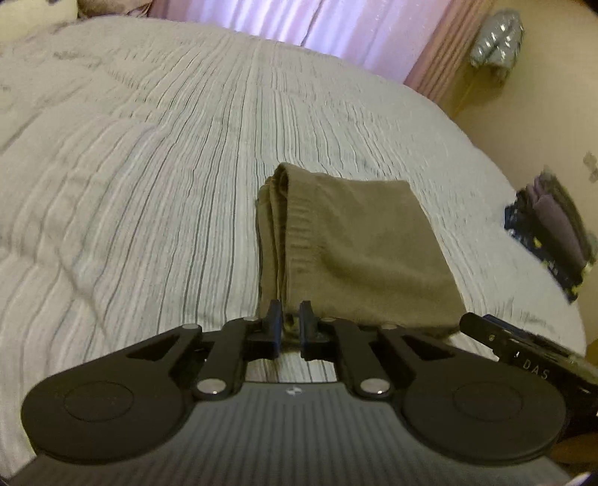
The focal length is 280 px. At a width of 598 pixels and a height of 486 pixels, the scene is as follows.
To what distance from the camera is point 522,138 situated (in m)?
1.299

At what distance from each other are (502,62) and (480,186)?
143.0cm

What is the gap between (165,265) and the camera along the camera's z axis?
0.697 ft

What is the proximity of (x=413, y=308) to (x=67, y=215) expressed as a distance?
0.334 metres

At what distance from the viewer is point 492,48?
1.167 m

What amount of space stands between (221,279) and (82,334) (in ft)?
0.400

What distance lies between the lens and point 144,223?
22.8cm

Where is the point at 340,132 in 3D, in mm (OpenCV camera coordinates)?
(90, -230, 530)

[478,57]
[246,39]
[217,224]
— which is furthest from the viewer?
[478,57]

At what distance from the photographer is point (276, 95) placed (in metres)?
0.551

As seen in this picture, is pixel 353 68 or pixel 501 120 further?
pixel 501 120

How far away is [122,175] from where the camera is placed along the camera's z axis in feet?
0.814

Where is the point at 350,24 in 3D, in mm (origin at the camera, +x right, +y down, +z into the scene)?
(328, -1342, 1283)

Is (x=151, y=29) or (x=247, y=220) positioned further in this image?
(x=151, y=29)

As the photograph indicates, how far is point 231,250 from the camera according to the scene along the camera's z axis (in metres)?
0.246

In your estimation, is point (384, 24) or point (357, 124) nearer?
point (357, 124)

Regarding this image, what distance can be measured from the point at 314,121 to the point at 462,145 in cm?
71.7

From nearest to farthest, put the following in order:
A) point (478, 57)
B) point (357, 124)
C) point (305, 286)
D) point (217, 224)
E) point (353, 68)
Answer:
1. point (305, 286)
2. point (217, 224)
3. point (357, 124)
4. point (353, 68)
5. point (478, 57)

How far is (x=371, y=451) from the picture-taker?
42mm

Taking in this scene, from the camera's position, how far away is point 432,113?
1033mm

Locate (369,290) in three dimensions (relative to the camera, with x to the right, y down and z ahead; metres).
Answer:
(0.063, 0.039, 0.237)

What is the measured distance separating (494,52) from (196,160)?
6.791 feet

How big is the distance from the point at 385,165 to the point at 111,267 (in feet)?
1.583
